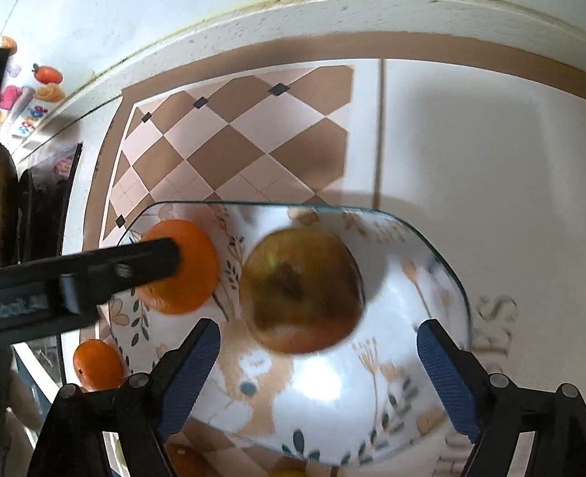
Pixel column 231, row 278 nearer to the lens than the brownish-yellow apple seen at column 304, row 290?
[1] Yes
[2] No
-> 2
What distance separates pixel column 455, row 383 from the camera?
[1] 0.065 m
[2] 0.020 m
[3] 0.036 m
-> 1
Pixel column 300, row 365 is how far from the camera?
[1] 0.169 m
[2] 0.322 m
-> 1
Pixel column 327, row 293 — depth?
[1] 0.079 m
[2] 0.115 m
-> 2
What is the Euclidean distance between pixel column 300, row 365 and the brownish-yellow apple seen at column 304, row 290?
[1] 0.037 m
[2] 0.080 m
-> 2
From this vantage point, how far off is pixel column 208, row 154?
[1] 0.452 m
[2] 1.835 m
[3] 0.911 m
[4] 0.224 m
-> 4
I want to know how far pixel column 346, row 92 is from the camera.
[1] 0.344 m
[2] 0.189 m
-> 2
How far does pixel column 208, row 154 sit from pixel column 455, row 383?
[1] 0.581 m
[2] 0.366 m
[3] 0.921 m
[4] 0.231 m
-> 4
